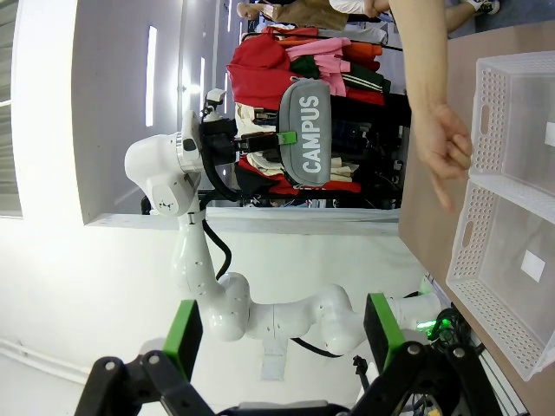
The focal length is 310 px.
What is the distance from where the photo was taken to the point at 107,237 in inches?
76.09

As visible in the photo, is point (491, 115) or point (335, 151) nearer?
point (491, 115)

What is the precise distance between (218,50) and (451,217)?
5.601m

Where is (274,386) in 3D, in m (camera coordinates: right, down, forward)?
(-0.037, 1.407, 2.297)

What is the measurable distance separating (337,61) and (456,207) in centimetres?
123.6

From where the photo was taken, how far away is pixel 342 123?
5.893 feet

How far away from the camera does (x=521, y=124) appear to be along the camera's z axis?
0.405m

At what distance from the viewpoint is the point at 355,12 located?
1699 millimetres

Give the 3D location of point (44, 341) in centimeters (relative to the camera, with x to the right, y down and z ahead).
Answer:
(-236.2, 128.1, 235.2)

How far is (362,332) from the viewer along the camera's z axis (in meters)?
0.838

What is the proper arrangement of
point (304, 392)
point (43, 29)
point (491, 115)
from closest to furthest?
point (491, 115) → point (43, 29) → point (304, 392)

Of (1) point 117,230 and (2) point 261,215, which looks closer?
(1) point 117,230

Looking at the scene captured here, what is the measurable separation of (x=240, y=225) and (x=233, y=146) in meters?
1.499

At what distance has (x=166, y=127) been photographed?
343.8 centimetres

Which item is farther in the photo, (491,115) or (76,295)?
(76,295)

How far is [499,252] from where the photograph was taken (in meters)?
0.477

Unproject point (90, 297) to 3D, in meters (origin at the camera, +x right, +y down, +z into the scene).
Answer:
(-1.483, 0.660, 2.112)

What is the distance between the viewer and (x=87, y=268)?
2.021 m

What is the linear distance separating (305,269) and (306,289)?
152 millimetres

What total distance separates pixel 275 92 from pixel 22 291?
9.097 feet

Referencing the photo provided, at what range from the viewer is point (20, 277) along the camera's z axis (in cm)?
209.0

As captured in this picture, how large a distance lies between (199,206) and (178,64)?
3.610 meters

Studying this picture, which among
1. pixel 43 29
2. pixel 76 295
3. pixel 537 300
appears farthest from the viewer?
pixel 76 295
